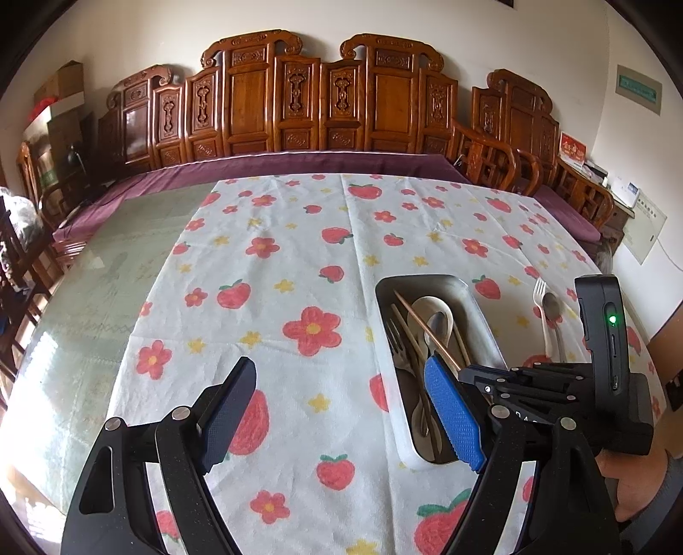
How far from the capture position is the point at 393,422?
8.96 inches

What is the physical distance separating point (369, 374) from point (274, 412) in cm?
10.8

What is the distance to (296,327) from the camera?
0.31 m

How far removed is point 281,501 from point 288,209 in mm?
484

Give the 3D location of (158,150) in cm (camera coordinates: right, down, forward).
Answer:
(-100.5, -76.6, 102.8)

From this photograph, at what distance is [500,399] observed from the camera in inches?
5.87

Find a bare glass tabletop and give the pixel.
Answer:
(86, 278)

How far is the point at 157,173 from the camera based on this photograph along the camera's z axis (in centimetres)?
100.7

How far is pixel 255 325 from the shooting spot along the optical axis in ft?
1.02

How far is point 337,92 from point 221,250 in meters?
1.07

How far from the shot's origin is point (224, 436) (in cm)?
7.5

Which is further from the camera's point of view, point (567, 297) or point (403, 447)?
point (567, 297)

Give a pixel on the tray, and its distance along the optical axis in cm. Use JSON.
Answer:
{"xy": [386, 349], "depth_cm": 23.9}

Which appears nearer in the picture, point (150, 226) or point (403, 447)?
point (403, 447)

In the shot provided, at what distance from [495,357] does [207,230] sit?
1.670 feet

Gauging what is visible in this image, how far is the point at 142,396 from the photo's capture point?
22.7 cm

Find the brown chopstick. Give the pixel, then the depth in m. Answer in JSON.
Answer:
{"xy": [427, 328], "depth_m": 0.286}

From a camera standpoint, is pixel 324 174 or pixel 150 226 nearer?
pixel 150 226

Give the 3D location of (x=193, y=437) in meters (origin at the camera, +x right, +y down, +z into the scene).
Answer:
(-0.046, 0.046, 0.063)

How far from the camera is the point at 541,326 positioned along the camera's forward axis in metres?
0.32
